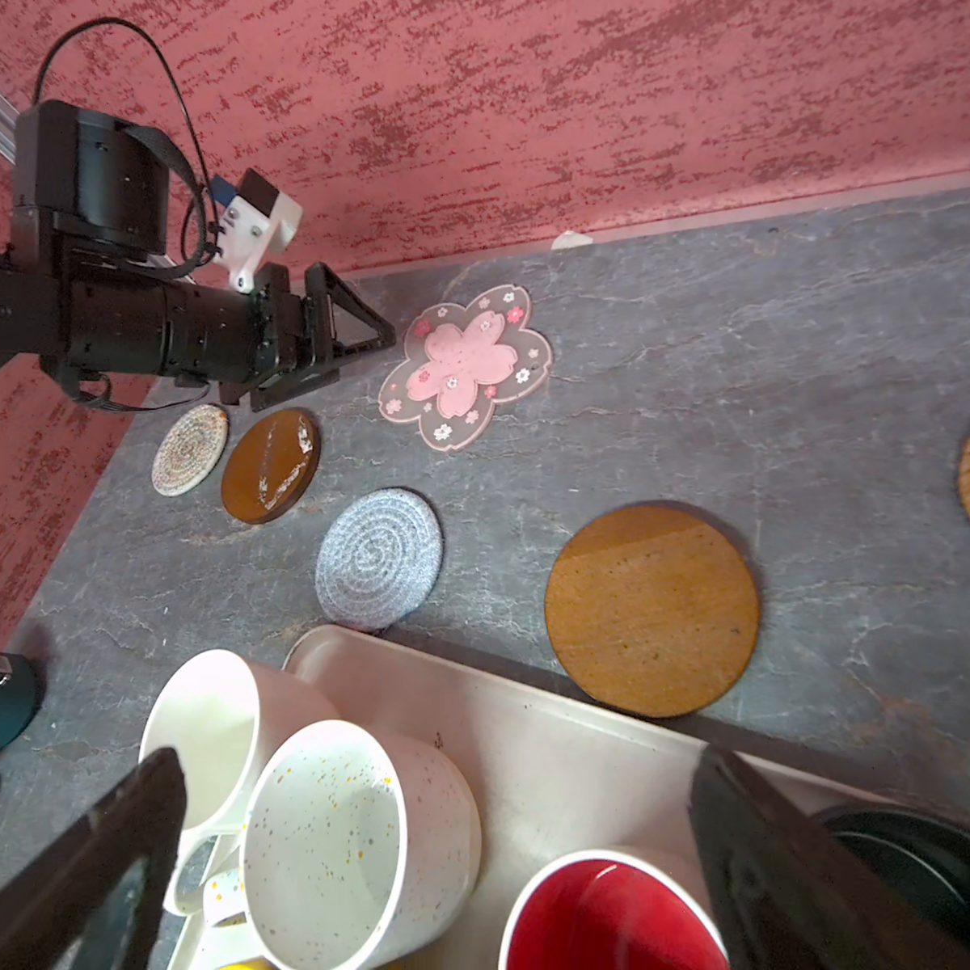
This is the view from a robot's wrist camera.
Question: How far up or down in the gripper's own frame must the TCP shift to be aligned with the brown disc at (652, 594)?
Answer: down 10.0 cm

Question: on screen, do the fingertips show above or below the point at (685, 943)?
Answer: above

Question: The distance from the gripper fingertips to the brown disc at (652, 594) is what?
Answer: 23.8 cm

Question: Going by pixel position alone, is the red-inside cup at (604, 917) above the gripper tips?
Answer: no

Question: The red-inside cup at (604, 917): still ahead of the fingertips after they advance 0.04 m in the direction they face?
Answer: yes

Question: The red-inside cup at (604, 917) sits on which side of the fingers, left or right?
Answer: right

